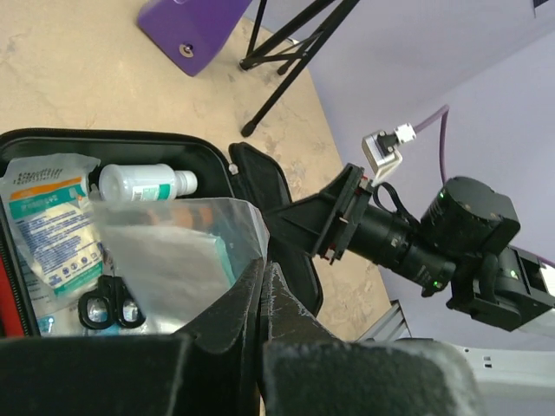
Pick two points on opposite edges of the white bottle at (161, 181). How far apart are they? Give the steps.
True size ≈ 10.5 cm
Edges: (99, 183), (197, 181)
Size in the image = √((197 − 99)² + (183 − 181)²) = 98 px
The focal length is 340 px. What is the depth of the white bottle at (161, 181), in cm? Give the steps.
Depth = focal length × true size / size in the image = 340 × 10.5 / 98 = 36.4 cm
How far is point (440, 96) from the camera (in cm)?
73.5
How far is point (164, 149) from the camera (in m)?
0.344
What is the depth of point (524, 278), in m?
0.328
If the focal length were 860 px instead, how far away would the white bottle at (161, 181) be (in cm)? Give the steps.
Depth = focal length × true size / size in the image = 860 × 10.5 / 98 = 92.1 cm
